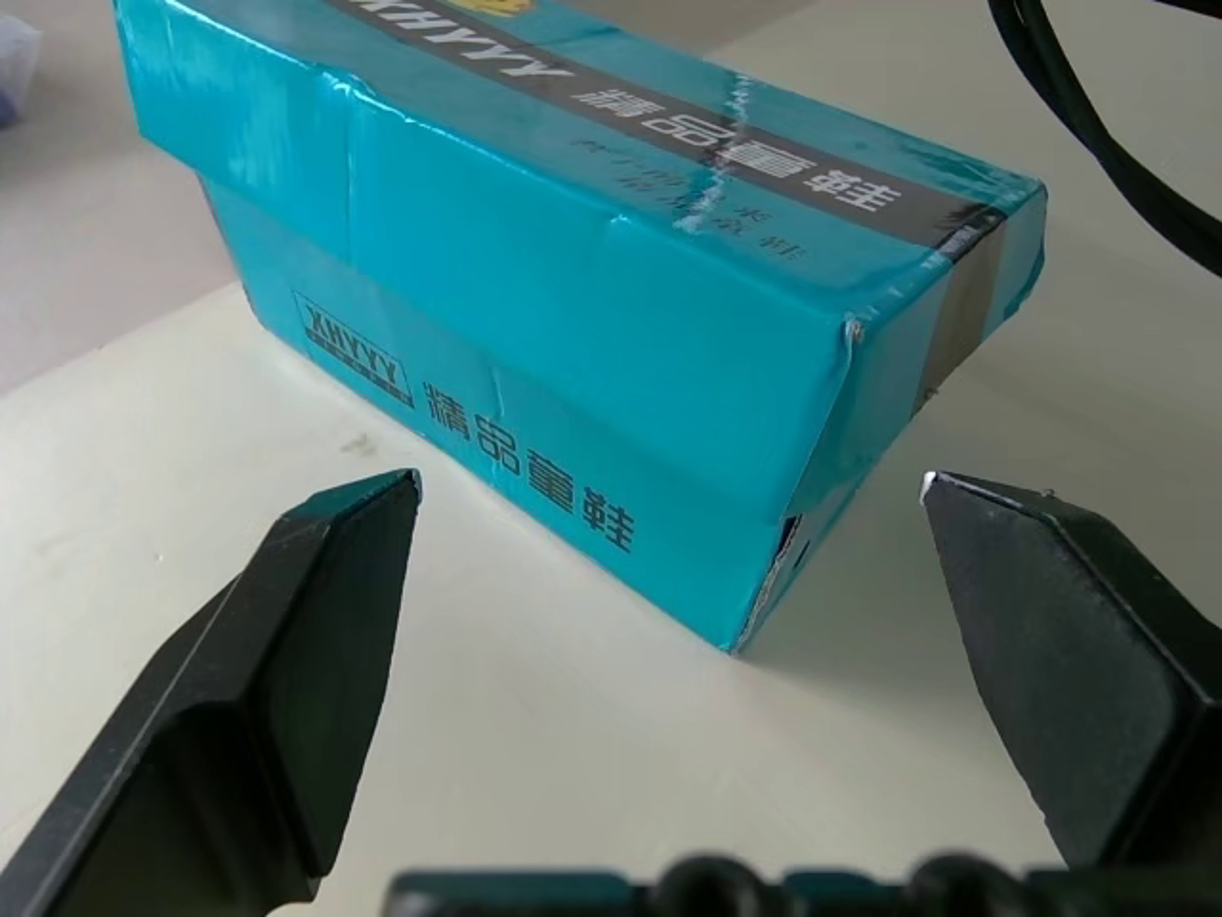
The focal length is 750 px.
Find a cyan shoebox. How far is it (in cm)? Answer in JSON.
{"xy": [663, 287], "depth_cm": 11.9}
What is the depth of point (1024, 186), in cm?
14.9
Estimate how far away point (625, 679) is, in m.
0.178
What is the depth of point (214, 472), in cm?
21.5
